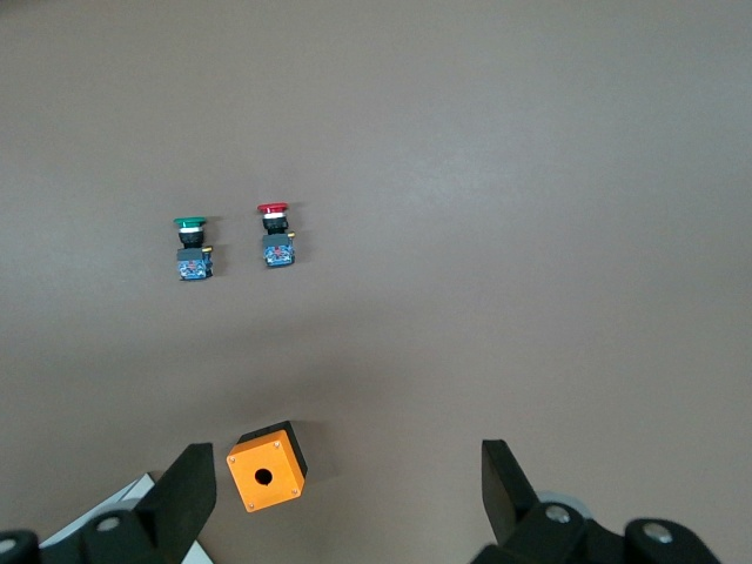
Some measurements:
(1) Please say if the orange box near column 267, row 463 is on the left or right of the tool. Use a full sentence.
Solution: In this image, the orange box near column 267, row 463 sits on the gripper's left.
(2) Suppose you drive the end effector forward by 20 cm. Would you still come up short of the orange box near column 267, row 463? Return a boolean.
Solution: True
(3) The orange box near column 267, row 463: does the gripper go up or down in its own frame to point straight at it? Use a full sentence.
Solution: For pointing at the orange box near column 267, row 463, the required vertical shift in gripper coordinates is down.
